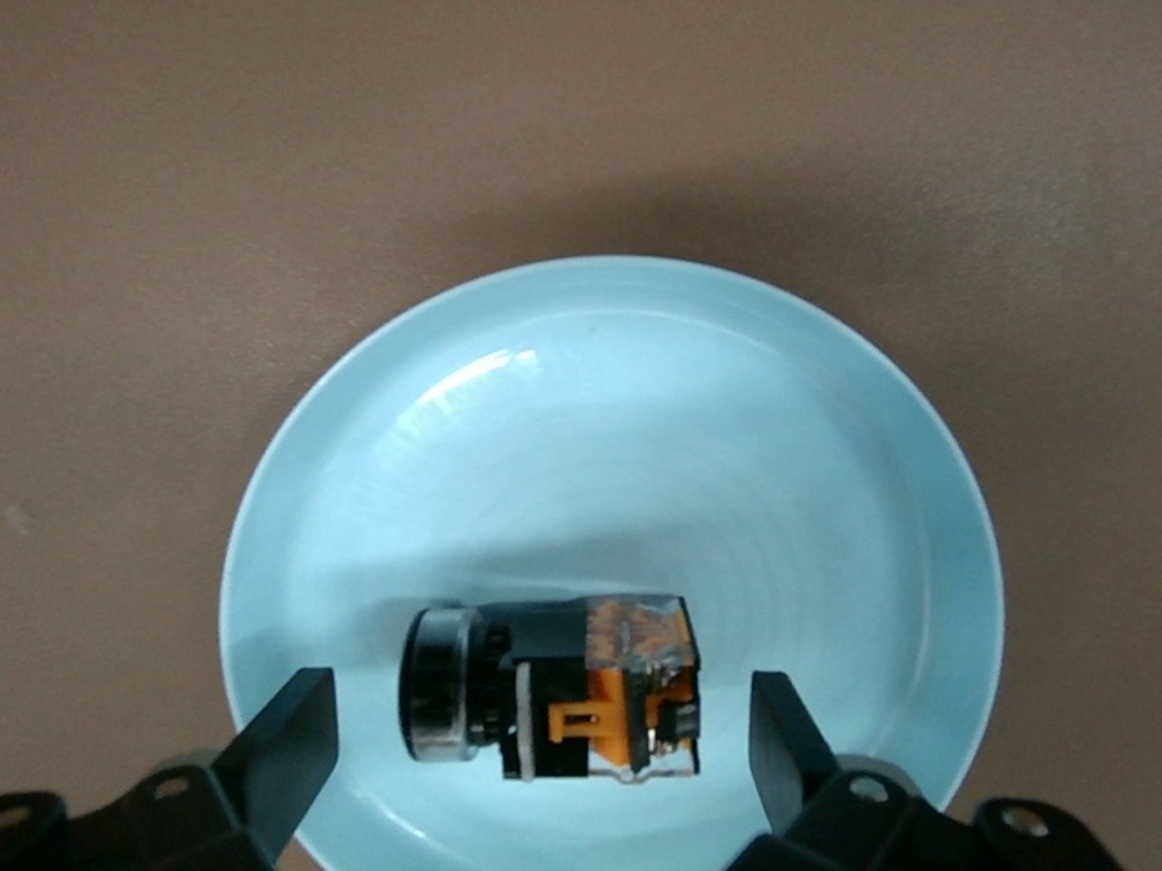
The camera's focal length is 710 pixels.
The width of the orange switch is 1.6 inches.
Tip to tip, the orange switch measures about 2.6 inches.
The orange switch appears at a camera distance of 5.9 inches.
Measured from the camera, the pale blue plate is 6.6 inches away.
